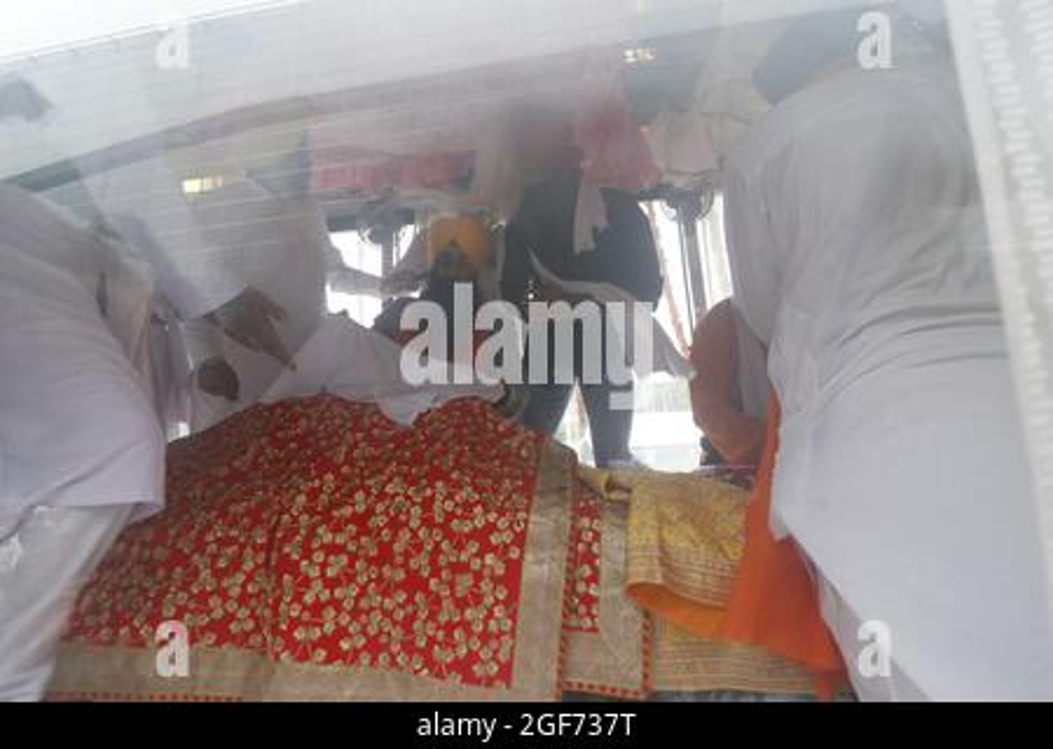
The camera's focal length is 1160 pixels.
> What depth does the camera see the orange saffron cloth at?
around 2.11 meters
